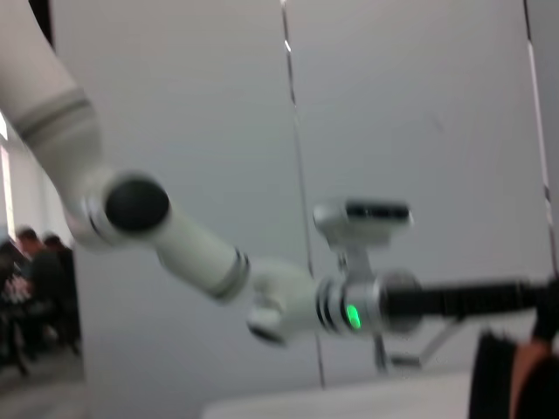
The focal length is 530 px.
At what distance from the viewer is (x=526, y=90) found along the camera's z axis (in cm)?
89.1

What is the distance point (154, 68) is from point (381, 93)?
38.1 centimetres

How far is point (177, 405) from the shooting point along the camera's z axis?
2.874 feet

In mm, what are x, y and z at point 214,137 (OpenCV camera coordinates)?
(-119, -123, 883)

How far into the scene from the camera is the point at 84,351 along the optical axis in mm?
883

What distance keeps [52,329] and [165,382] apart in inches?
154.21

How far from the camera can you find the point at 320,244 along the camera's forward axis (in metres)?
0.879

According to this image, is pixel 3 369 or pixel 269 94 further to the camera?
pixel 3 369

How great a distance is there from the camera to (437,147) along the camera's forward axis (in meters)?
0.888

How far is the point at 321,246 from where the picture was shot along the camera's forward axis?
2.884 ft

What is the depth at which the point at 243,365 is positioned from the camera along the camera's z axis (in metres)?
0.879

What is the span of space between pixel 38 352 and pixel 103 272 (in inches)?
153.48

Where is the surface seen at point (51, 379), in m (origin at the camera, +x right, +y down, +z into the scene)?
(-1.531, 1.103, 3.490)

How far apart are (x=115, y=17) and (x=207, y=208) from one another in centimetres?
35.2

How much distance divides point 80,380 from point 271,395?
115.79 inches

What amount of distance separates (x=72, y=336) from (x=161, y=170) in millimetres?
3798

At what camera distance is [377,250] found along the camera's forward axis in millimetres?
882

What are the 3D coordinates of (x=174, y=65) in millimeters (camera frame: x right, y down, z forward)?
(-185, -242, 887)

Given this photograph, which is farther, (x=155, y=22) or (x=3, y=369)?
(x=3, y=369)

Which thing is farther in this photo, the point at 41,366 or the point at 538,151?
the point at 41,366

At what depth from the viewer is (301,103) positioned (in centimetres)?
88.8
